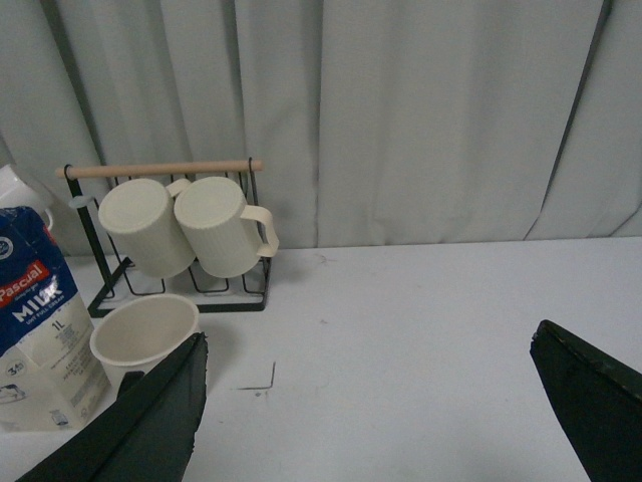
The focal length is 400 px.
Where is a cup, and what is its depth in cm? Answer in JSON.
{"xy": [146, 326], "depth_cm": 40.8}
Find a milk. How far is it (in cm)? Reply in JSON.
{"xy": [39, 322], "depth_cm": 31.6}
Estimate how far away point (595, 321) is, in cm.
48.1
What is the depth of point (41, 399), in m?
0.343
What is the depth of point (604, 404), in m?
0.077
